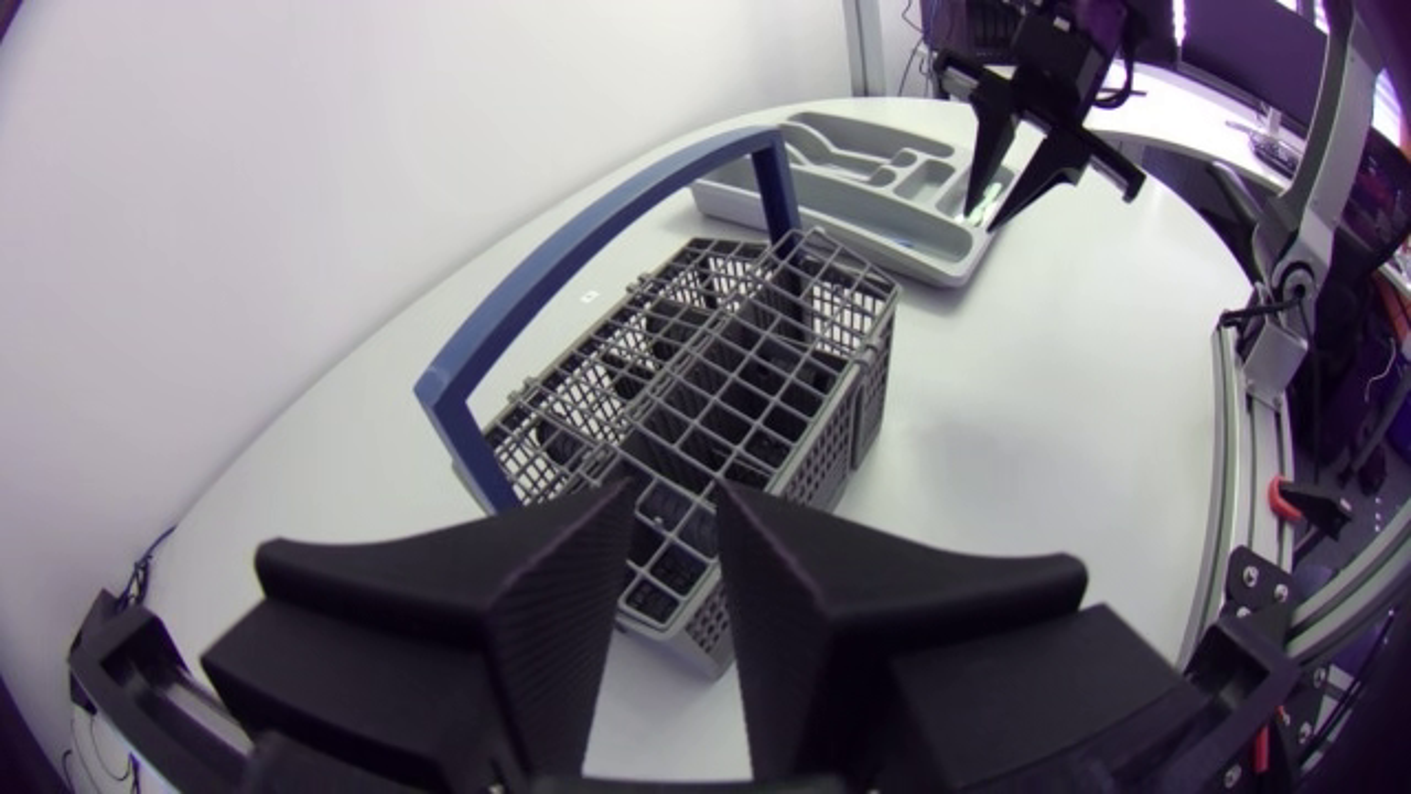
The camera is 29.0 cm above the work surface.
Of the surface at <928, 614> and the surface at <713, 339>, the surface at <713, 339> is lower.
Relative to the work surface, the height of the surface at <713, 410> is 12.0 cm.
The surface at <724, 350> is 12.1 cm above the work surface.
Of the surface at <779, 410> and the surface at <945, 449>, the surface at <945, 449> is lower.
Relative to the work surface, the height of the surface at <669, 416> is 12.0 cm.
